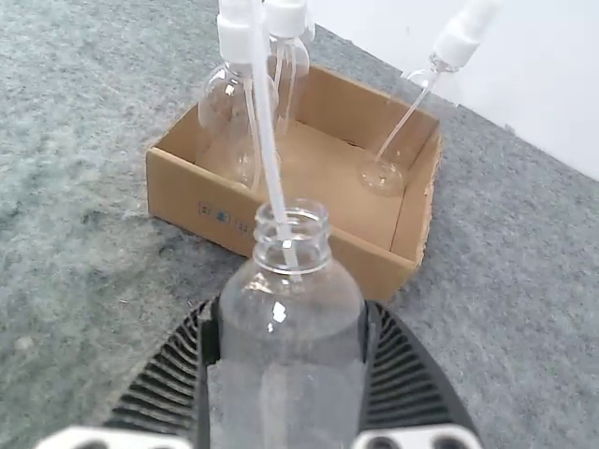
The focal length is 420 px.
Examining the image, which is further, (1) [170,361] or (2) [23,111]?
(2) [23,111]

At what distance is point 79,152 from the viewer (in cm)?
27.4

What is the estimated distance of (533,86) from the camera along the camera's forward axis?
0.396m

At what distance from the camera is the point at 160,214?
25.3 cm

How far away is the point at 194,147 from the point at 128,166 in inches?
1.93

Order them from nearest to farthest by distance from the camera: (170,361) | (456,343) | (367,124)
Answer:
(170,361) < (456,343) < (367,124)

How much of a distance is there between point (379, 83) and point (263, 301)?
36.0 cm

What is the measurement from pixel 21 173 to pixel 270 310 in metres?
0.220

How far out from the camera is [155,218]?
0.849 feet

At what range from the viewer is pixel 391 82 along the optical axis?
43.4 cm

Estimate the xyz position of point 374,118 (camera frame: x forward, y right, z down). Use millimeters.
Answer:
(330, 52, -84)

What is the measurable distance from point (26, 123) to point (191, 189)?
0.142 m

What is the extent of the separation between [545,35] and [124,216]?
0.372 meters

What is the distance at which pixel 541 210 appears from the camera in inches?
14.20

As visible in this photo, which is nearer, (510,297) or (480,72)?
(510,297)

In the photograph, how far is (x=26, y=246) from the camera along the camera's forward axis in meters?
0.228

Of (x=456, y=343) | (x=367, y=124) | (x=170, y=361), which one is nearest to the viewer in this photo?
(x=170, y=361)

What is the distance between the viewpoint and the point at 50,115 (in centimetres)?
28.8

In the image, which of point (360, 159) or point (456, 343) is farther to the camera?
point (360, 159)

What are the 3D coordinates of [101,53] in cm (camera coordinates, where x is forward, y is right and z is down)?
(34.2, -16.7, -13.9)

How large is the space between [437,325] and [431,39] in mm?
294

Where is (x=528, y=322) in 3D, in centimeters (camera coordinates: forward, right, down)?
(28.5, 14.8, 6.5)

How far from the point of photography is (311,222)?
0.116 m
